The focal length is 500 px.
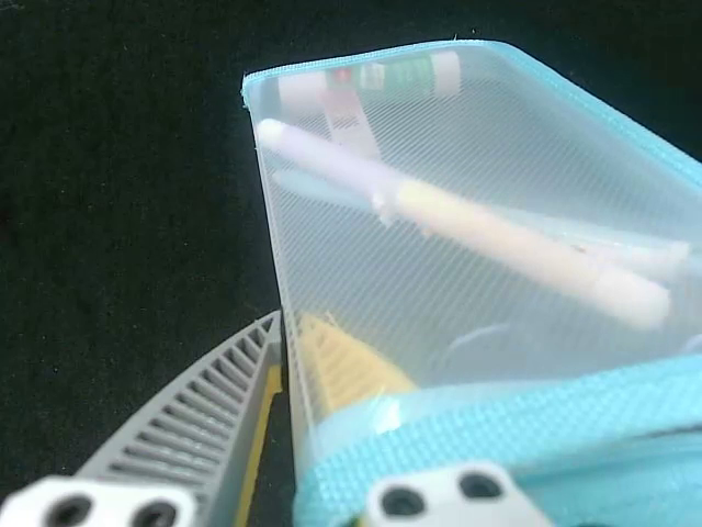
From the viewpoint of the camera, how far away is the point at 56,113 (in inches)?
8.79

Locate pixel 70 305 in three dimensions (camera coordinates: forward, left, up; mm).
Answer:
(226, 120, -22)

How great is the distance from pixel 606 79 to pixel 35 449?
1.020 ft

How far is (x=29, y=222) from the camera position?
8.70 inches

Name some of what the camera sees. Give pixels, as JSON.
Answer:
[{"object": "pouch", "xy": [461, 331]}, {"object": "glue stick", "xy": [362, 80]}]

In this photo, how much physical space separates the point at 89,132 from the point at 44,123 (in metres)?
0.02

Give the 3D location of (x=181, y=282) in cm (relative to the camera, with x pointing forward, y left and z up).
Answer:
(22.6, 7.1, -1.2)

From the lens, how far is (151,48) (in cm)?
21.8

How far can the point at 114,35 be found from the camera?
217mm

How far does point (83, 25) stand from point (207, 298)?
13.0cm

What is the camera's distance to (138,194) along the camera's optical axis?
222 mm

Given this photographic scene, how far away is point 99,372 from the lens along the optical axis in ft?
0.74

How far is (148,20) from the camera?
21.8 centimetres

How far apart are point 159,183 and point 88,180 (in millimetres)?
31

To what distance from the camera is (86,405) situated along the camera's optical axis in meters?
0.23
